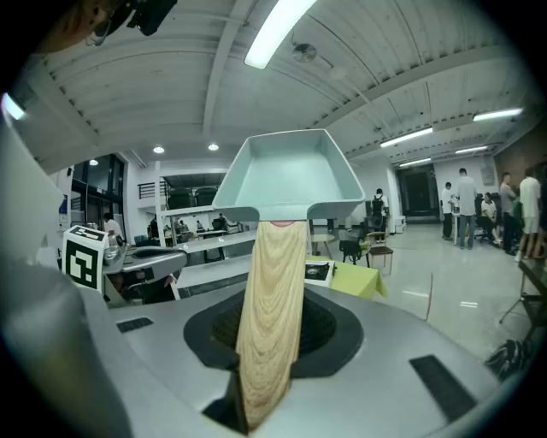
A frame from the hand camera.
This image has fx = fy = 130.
Operator: Distance of the point at 178,210 from the lens? I need it in m.
Robot: Around 1.15m.
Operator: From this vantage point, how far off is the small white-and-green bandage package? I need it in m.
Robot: Not in frame.
Operator: Say how much deeper the point at 202,276 sits than the pan located at 286,175. I need it in m.
Robot: Around 1.19m.
Operator: Depth to the point at 274,206, please. I need it in m.
Robot: Around 0.11m.
